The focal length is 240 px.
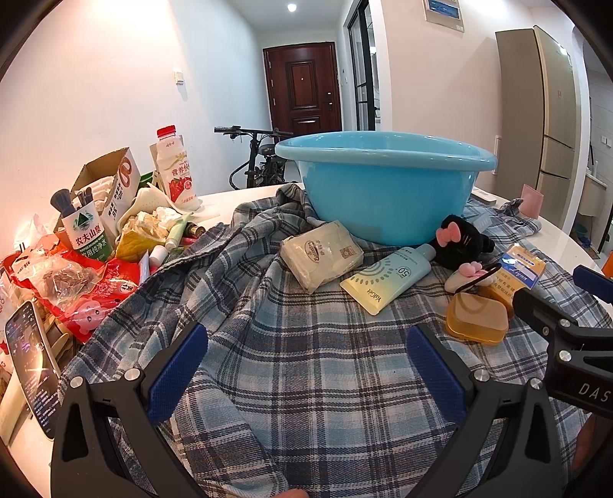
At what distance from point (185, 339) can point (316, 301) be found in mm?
142

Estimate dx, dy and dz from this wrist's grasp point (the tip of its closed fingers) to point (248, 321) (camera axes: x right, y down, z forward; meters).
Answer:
(-0.041, 0.013, 0.033)

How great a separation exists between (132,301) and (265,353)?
0.425 ft

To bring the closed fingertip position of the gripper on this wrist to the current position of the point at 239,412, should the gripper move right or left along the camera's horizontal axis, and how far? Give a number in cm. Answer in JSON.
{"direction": "left", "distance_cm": 3.9}

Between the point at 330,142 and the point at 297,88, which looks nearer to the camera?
the point at 330,142

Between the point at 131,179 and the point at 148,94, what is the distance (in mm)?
751

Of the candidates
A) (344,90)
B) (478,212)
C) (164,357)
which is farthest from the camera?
(344,90)

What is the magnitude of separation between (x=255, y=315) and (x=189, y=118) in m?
1.44

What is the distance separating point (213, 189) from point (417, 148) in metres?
1.46

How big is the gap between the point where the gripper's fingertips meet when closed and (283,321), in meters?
0.07

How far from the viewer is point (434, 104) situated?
1.14 meters

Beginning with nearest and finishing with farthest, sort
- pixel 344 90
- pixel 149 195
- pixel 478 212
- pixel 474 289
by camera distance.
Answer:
pixel 474 289 < pixel 478 212 < pixel 149 195 < pixel 344 90

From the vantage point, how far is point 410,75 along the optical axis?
3.436 ft

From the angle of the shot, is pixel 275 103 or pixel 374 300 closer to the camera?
pixel 374 300

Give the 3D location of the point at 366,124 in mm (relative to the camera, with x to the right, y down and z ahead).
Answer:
(699, -1485, 2302)

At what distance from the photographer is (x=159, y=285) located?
198mm

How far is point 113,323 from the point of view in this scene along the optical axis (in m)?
0.15

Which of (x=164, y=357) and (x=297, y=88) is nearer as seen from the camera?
(x=164, y=357)

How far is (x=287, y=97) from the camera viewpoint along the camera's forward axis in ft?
10.58

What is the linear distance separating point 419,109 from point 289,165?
2616 mm

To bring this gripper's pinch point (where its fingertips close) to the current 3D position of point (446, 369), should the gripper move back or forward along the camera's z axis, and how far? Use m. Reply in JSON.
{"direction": "back", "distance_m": 0.065}

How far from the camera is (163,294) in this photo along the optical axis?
7.67 inches

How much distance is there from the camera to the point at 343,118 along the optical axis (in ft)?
10.87

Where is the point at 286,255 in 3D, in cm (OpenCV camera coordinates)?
(-1.8, 0.0, 22.8)

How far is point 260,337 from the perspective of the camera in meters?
0.18

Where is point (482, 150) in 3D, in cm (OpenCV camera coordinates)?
(24.5, -14.6, 23.2)

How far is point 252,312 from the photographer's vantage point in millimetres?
169
